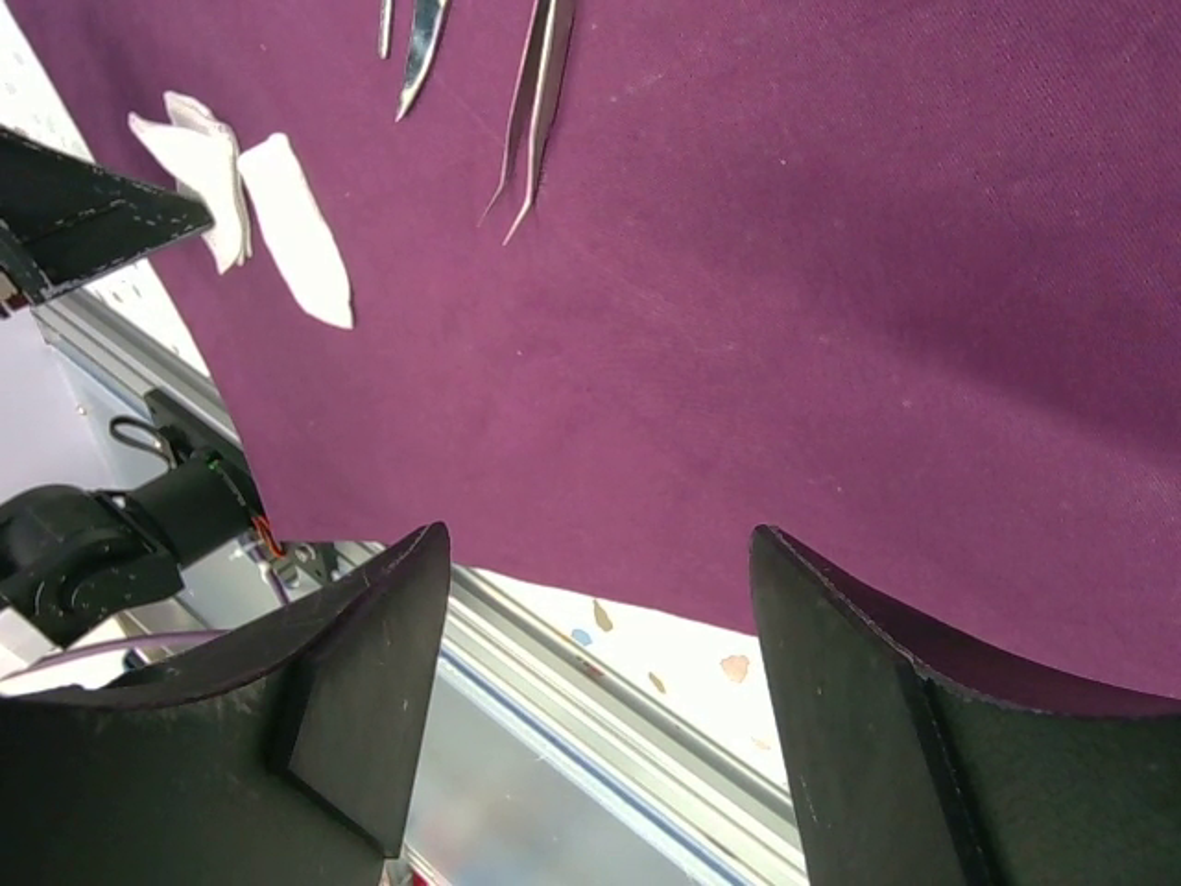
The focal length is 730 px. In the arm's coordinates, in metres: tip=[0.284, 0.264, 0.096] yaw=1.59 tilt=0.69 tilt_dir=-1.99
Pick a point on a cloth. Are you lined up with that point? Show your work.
Cloth: pixel (838, 285)
Spot straight below the gripper: (778, 383)
Error right in the image: about 0.013 m
Error up in the image: about 0.033 m
Image right, in the arm's axes = (cos(yaw), sin(yaw)) = (cos(1.59), sin(1.59)) = (-0.019, 1.000)
Image up, in the arm's axes = (-sin(yaw), cos(yaw)) = (-1.000, -0.019)
Move = error right * image right + error up * image up = 0.013 * (-0.019, 1.000) + 0.033 * (-1.000, -0.019) = (-0.033, 0.012) m
Target = tip + move = (0.284, 0.264) + (-0.033, 0.012) = (0.251, 0.276) m
Distance to move = sqrt((-0.033)^2 + 0.012^2) = 0.035 m
Lined up (within 0.02 m)? 0.035 >= 0.02, so no
